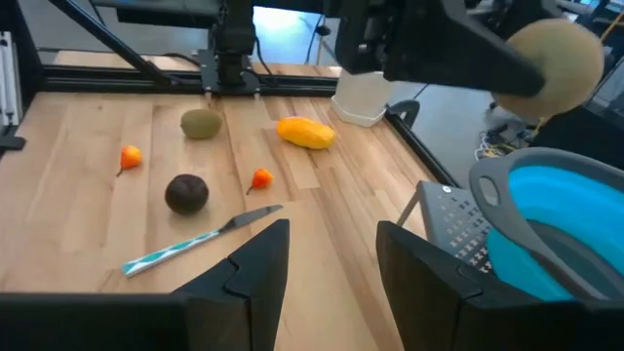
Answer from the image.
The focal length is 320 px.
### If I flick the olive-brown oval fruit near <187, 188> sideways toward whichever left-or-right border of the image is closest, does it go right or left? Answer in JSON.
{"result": "left"}

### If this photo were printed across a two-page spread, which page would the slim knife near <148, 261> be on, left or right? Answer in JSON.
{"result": "left"}

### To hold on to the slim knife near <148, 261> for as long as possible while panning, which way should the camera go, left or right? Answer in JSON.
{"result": "left"}

